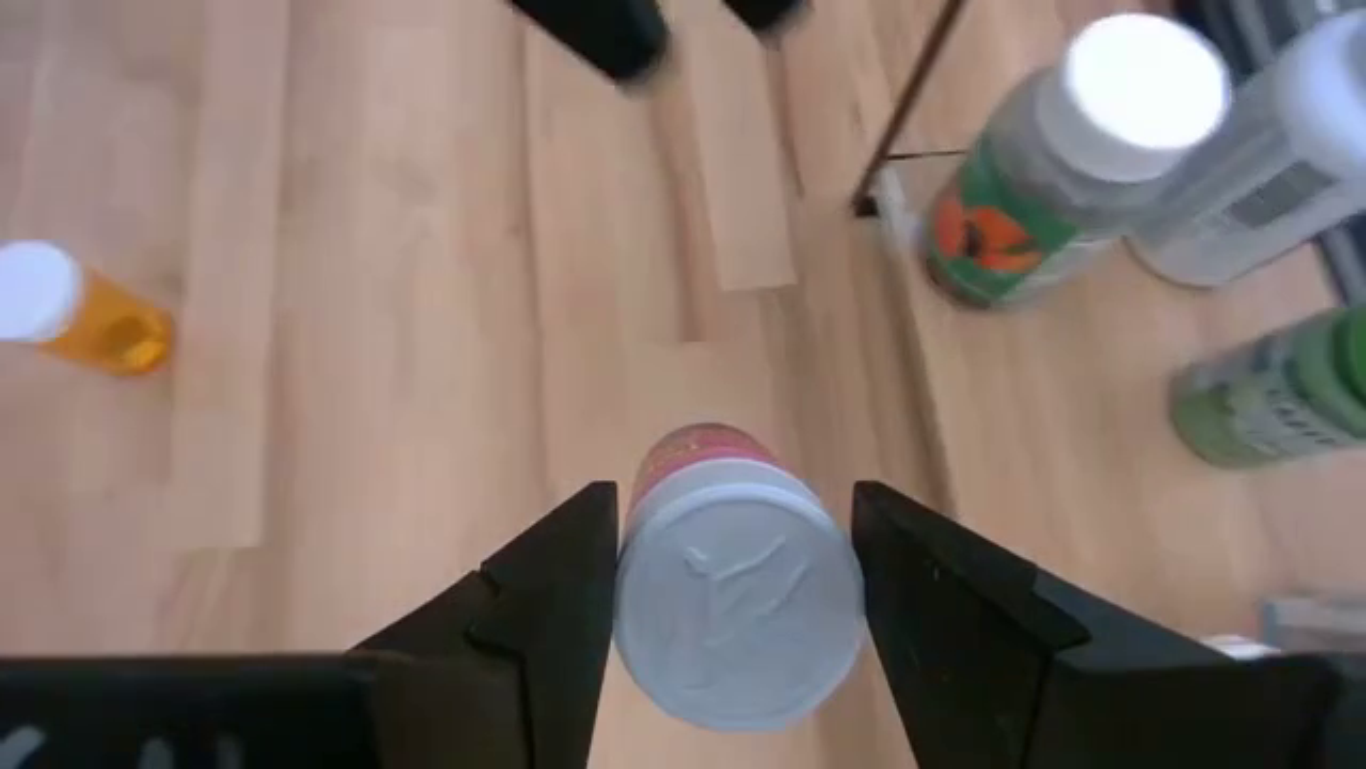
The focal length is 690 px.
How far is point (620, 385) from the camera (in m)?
0.35
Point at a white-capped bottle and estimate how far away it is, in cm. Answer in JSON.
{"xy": [1268, 184], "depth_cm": 25.0}
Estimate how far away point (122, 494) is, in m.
0.33
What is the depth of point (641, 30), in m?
0.10
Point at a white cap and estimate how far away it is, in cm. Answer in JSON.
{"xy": [1132, 105], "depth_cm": 20.4}
